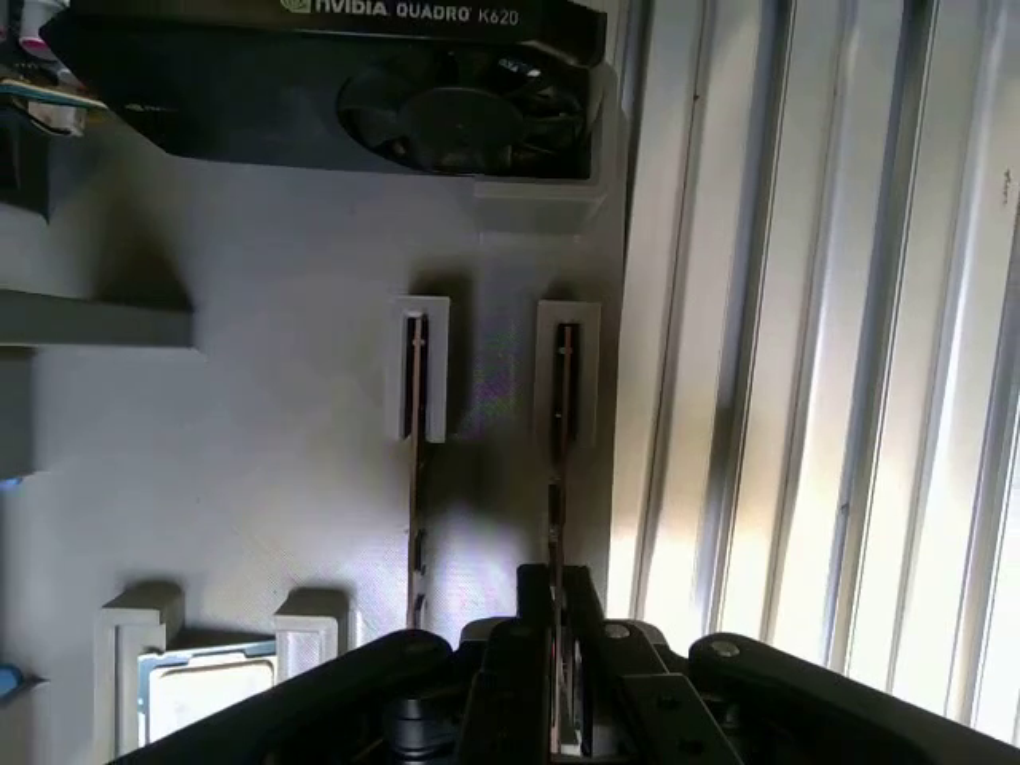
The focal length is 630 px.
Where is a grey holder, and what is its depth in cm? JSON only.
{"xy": [305, 644], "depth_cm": 16.7}
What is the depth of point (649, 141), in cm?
17.1
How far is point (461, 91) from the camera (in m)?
0.110
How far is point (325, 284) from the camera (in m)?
0.169
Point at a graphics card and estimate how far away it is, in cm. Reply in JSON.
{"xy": [400, 88], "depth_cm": 11.0}
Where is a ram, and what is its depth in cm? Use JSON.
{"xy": [558, 462], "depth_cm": 16.1}
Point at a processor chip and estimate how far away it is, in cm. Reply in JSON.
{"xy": [200, 694], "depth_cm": 16.9}
